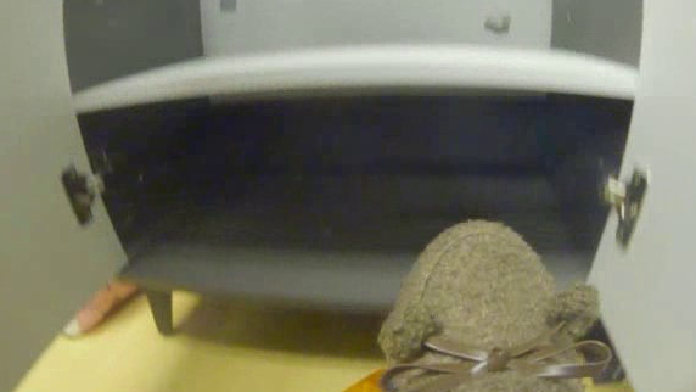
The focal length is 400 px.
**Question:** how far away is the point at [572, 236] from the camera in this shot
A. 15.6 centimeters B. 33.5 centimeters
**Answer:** B

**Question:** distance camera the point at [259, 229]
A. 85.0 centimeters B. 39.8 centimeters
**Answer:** B

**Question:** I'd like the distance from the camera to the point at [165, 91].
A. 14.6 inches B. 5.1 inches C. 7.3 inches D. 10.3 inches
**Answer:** D

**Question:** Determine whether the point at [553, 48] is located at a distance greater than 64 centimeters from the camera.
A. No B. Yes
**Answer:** A

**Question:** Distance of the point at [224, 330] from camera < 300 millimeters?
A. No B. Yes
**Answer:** A

